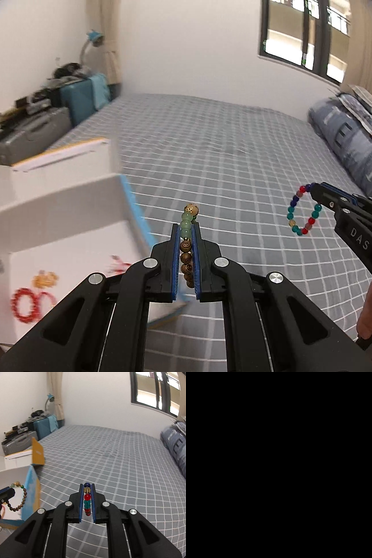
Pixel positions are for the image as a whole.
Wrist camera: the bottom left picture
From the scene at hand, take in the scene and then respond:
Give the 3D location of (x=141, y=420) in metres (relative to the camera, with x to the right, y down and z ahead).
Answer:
(0.622, -0.550, 0.880)

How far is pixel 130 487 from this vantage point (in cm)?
37.9

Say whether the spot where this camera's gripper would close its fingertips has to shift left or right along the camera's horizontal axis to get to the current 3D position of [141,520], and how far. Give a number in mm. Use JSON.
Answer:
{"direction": "right", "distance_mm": 47}

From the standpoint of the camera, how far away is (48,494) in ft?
1.06

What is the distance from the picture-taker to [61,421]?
119.6 centimetres

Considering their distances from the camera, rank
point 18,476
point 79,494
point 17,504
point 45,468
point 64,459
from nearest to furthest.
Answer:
1. point 79,494
2. point 17,504
3. point 18,476
4. point 45,468
5. point 64,459

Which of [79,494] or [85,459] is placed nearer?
[79,494]

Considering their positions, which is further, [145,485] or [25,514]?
[145,485]

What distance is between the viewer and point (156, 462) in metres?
0.58

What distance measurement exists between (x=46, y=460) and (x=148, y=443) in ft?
3.25

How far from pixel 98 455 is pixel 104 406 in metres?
0.75

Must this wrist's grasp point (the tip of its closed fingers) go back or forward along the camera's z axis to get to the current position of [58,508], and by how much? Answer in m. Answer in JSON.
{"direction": "back", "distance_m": 0.060}

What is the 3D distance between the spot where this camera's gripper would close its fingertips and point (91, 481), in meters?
0.28

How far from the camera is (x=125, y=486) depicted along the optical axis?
1.273ft

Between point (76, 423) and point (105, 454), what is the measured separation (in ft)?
2.72

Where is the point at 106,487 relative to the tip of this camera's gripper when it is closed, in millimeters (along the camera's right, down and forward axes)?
(66, 61, 253)

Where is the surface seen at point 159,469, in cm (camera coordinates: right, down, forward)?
(49.0, 3.1, 50.8)

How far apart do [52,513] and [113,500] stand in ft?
0.98

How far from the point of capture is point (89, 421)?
1115mm

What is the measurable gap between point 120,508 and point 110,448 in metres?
0.53

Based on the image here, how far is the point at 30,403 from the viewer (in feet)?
2.54

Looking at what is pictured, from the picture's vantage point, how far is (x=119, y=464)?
0.55 metres

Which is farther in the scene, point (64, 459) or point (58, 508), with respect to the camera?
point (64, 459)

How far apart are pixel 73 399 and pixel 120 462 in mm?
1105

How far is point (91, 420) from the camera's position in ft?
3.62

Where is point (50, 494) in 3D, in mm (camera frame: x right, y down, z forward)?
(-174, 124, 325)

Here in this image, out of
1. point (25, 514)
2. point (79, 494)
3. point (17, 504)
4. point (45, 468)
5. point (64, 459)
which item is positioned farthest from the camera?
point (64, 459)
